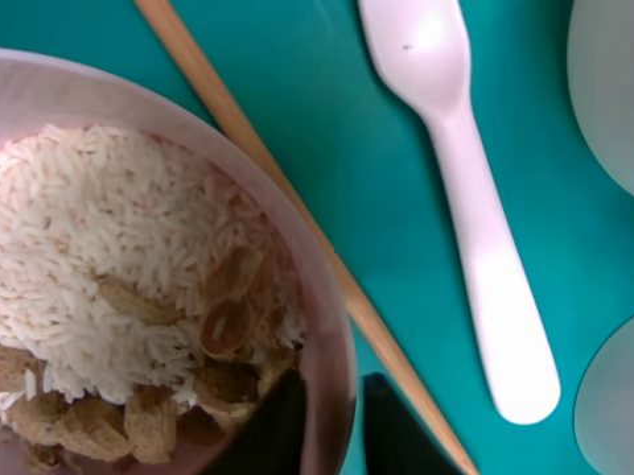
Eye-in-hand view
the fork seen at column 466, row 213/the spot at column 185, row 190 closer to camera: spot at column 185, row 190
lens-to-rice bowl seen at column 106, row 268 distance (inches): 4.0
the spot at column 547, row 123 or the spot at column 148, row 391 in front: spot at column 148, row 391
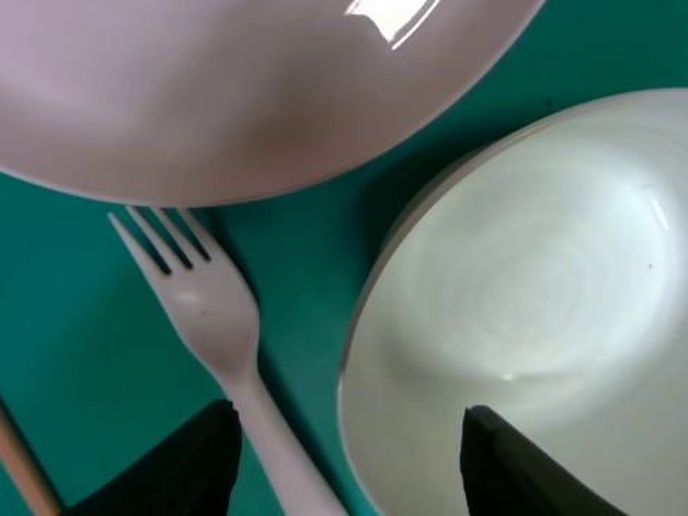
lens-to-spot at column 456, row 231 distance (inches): 5.1
